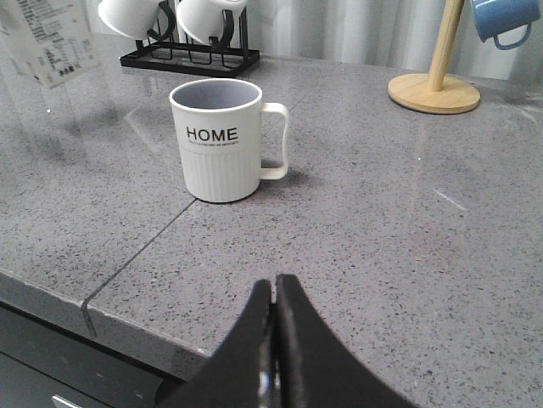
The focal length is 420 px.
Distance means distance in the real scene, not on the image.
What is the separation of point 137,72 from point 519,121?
0.59 m

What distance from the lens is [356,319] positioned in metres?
0.29

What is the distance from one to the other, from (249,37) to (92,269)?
25.19 inches

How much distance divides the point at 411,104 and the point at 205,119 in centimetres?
34.7

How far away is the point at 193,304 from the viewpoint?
298mm

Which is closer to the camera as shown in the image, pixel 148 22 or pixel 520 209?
pixel 520 209

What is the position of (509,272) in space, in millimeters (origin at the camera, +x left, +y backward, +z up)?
(-184, -323, -60)

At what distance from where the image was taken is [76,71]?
56.1cm

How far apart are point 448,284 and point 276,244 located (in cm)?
13.5

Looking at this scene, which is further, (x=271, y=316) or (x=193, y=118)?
(x=193, y=118)

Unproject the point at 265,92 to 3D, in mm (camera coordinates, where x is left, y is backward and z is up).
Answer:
(6, -647, 158)

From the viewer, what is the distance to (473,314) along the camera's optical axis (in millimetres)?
289

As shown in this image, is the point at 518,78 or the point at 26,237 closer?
the point at 26,237

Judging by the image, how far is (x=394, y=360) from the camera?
0.854 ft

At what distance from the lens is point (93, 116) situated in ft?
1.88

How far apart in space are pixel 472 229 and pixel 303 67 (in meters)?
0.47

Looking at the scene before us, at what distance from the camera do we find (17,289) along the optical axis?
0.33 m

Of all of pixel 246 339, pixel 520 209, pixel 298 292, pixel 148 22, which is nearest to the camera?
pixel 246 339

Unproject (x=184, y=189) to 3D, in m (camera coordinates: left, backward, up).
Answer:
(0.085, -0.421, 0.004)

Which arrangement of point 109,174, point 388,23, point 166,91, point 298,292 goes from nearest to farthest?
point 298,292
point 109,174
point 166,91
point 388,23

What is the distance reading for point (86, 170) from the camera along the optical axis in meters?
0.46

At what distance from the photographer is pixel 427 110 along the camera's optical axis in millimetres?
571

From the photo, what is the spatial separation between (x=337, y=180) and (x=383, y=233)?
0.09 meters
